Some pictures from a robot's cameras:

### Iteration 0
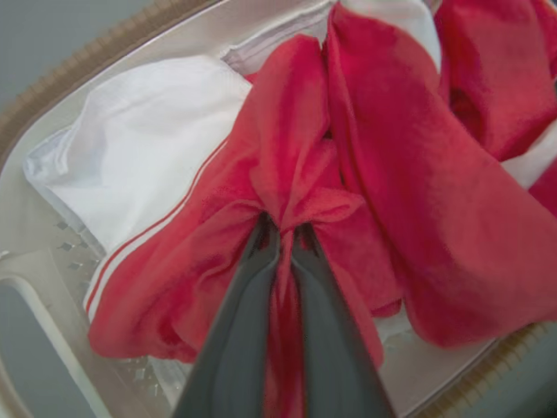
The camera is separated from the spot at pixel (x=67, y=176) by 154 millimetres.
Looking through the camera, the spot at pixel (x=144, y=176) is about 176 millimetres away.
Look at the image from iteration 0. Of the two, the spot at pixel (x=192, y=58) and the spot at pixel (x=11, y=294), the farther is the spot at pixel (x=192, y=58).
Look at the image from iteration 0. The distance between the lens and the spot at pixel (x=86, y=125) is 152 millimetres.

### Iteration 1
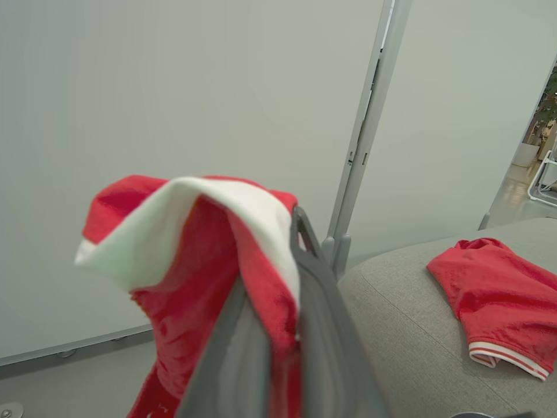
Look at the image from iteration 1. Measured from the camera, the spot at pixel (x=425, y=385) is 405 millimetres away.
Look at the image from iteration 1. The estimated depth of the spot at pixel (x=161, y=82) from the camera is 461 millimetres.
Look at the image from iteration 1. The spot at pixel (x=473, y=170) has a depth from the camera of 1130 millimetres.
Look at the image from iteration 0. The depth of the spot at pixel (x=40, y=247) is 148 millimetres.
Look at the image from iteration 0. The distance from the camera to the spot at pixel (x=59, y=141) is 146 millimetres.
